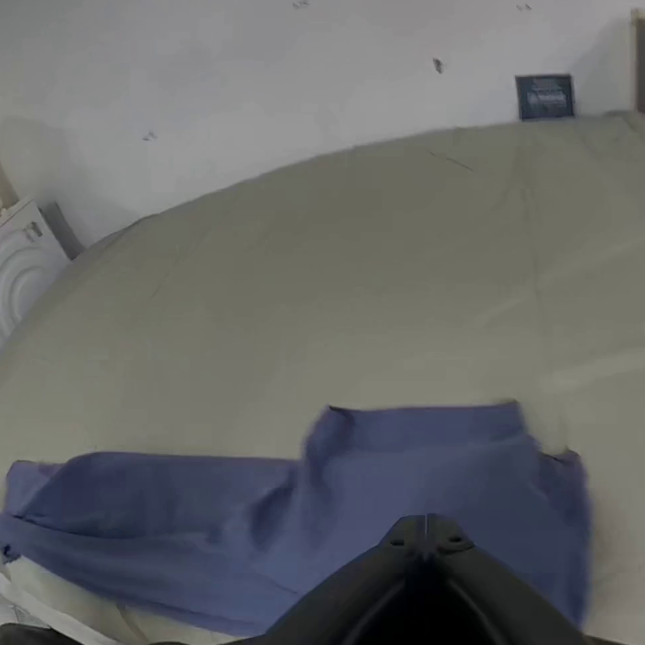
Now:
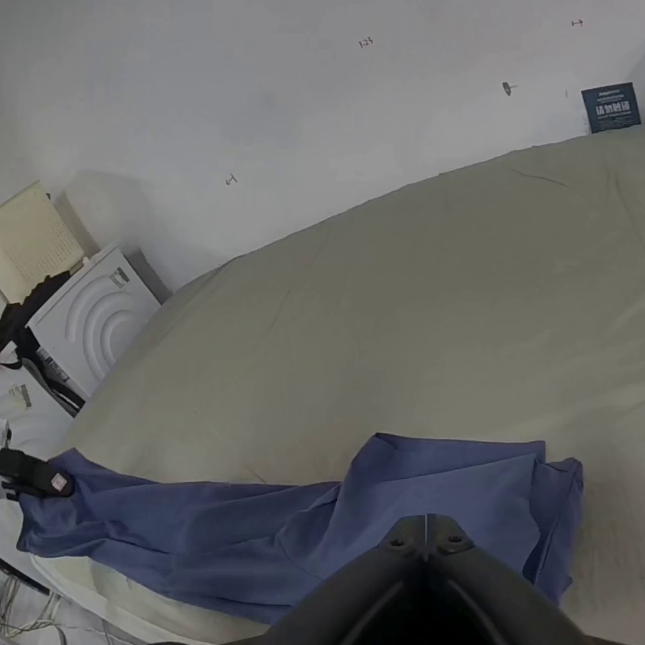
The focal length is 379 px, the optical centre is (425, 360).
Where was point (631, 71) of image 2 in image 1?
[573, 63]
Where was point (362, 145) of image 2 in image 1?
[283, 110]
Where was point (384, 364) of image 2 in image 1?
[249, 343]
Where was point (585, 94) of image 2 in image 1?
[520, 80]
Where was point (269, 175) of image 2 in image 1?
[187, 133]
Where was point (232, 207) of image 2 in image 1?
[148, 163]
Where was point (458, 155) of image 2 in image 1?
[379, 129]
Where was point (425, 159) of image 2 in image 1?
[346, 129]
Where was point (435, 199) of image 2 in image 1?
[343, 171]
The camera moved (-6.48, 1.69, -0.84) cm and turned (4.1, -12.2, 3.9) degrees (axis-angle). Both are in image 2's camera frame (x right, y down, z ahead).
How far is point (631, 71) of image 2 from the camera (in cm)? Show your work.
In image 1: (573, 63)
Lens distortion: too large to triangulate
Depth by eye ≈ 80.9 cm
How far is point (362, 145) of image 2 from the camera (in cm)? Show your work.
In image 1: (283, 110)
Lens distortion: too large to triangulate
Depth by eye ≈ 105.8 cm
